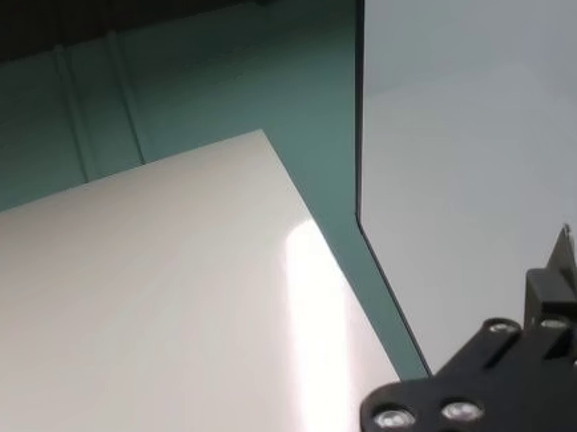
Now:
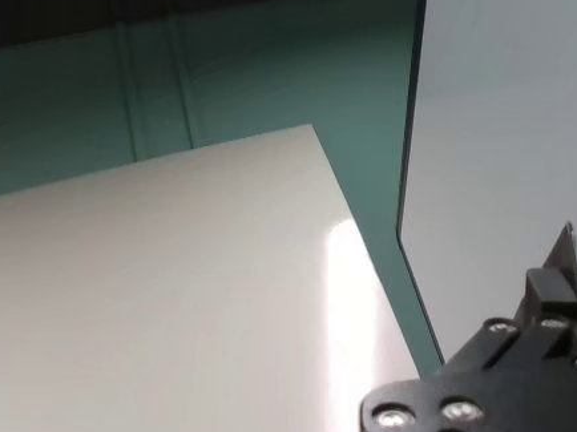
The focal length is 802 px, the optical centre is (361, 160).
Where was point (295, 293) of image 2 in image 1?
[262, 297]
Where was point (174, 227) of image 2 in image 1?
[133, 244]
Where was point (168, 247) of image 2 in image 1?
[128, 265]
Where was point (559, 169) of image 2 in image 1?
[508, 130]
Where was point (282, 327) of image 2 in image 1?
[252, 332]
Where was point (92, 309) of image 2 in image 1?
[56, 333]
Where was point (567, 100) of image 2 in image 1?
[509, 62]
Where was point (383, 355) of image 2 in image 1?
[355, 348]
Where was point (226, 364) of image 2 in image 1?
[199, 374]
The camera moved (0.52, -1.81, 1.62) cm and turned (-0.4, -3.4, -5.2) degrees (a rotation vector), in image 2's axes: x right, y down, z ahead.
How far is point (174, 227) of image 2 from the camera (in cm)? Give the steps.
Match in image 1: (133, 244)
Lens distortion: small
Corrected for the turn = (133, 244) rotated by (0.4, 3.4, 5.2) degrees = (177, 219)
Disparity in y = 219 - 227 = -8 px, too small to triangulate
Depth ~ 166.3 cm
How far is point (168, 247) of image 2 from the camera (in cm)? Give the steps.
Match in image 1: (128, 265)
Lens distortion: small
Corrected for the turn = (128, 265) rotated by (0.4, 3.4, 5.2) degrees = (171, 239)
Disparity in y = 239 - 247 = -8 px, too small to triangulate
Depth ~ 162.7 cm
